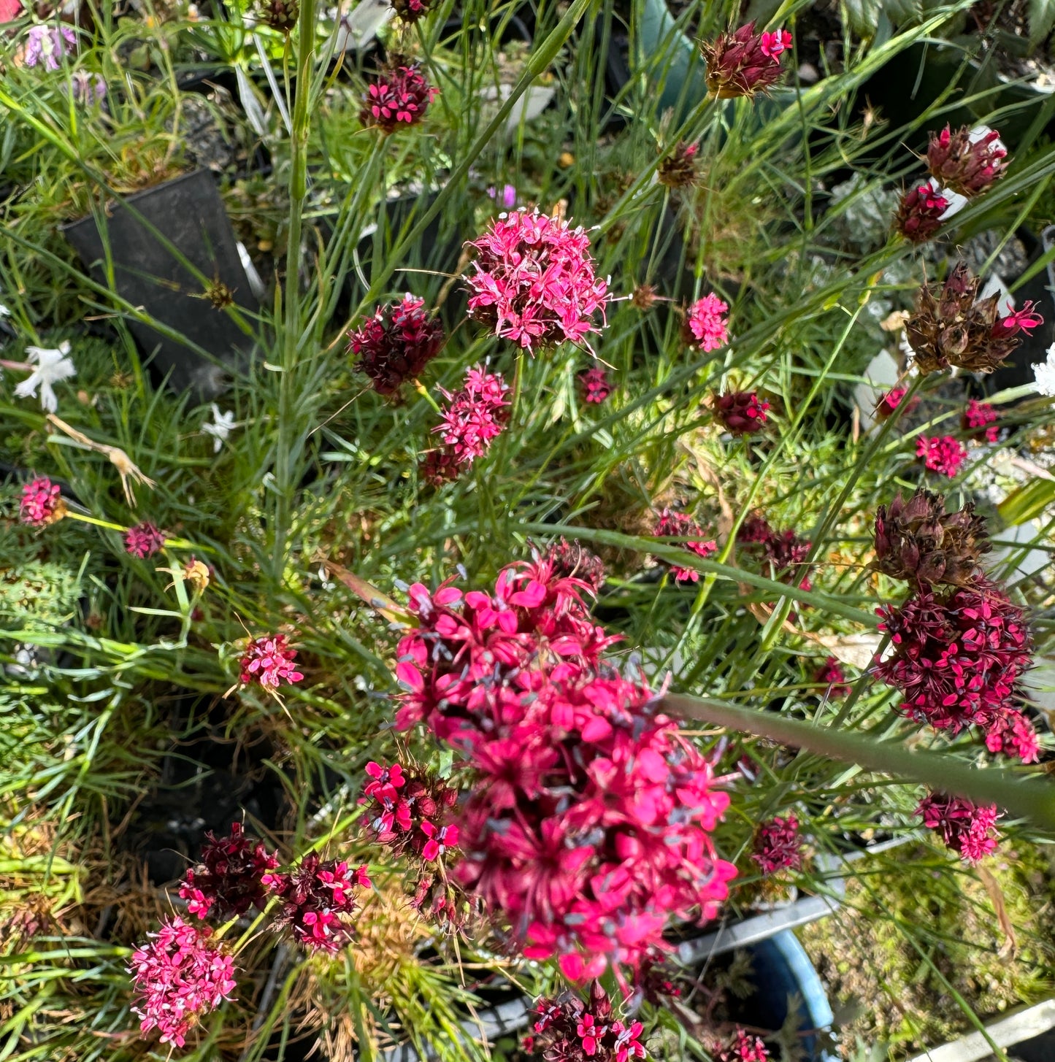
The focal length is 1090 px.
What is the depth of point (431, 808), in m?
0.28
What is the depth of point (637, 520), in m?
0.46
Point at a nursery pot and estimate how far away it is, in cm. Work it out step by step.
Location: (169, 278)
Opposite edges: (142, 193), (218, 391)
Size in the image = sqrt((218 - 142)^2 + (391 - 193)^2) = 212 px
True size ≈ 8.7 cm
Distance from the camera = focal length * true size / size in the image = 1090 * 8.7 / 212 = 44.7 cm
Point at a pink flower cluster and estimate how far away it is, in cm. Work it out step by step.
Location: (562, 772)
Opposite edges: (447, 584), (655, 950)
Size in the image = sqrt((655 - 447)^2 + (950 - 584)^2) = 421 px
True size ≈ 8.3 cm
Distance from the camera = focal length * true size / size in the image = 1090 * 8.3 / 421 = 21.5 cm
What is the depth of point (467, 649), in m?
0.23
